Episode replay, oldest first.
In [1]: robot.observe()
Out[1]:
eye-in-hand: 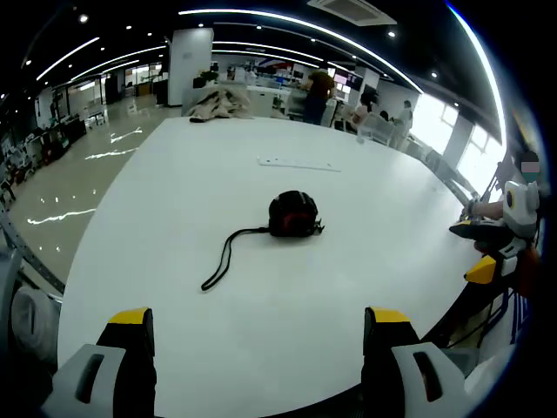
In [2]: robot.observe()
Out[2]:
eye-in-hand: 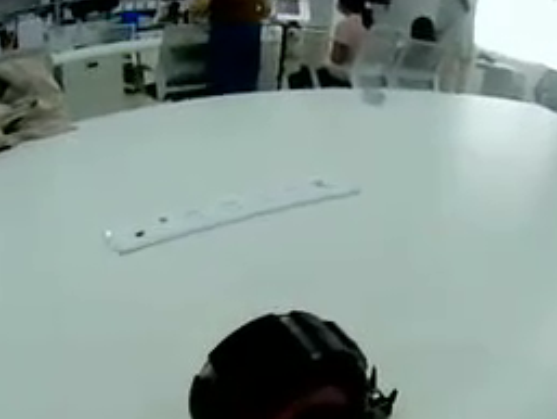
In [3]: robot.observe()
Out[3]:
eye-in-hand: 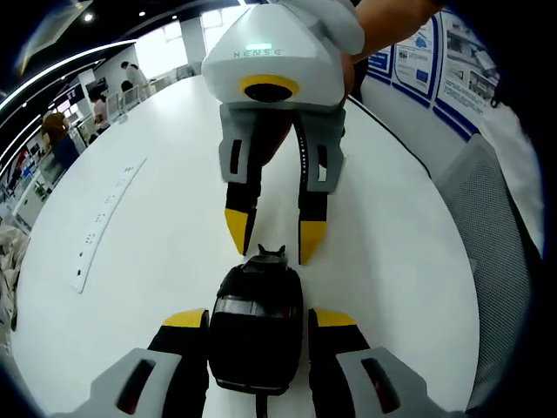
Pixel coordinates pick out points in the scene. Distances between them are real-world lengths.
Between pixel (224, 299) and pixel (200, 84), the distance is 113.3 cm.
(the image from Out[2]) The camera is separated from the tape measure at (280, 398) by 17.6 cm.
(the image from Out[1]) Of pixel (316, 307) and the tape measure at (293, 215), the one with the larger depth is the tape measure at (293, 215).
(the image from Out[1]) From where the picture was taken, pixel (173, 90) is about 384.2 cm away.
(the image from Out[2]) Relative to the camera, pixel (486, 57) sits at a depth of 489.3 cm.
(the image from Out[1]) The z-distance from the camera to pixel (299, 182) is 50.4 cm.
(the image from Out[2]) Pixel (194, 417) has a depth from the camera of 19.9 cm.
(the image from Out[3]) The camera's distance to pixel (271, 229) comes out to 19.5 cm.
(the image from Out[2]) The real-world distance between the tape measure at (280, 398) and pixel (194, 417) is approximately 5.2 cm.
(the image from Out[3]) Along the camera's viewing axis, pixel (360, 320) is 13.4 cm out.
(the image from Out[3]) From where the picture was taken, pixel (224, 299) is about 7.6 cm away.
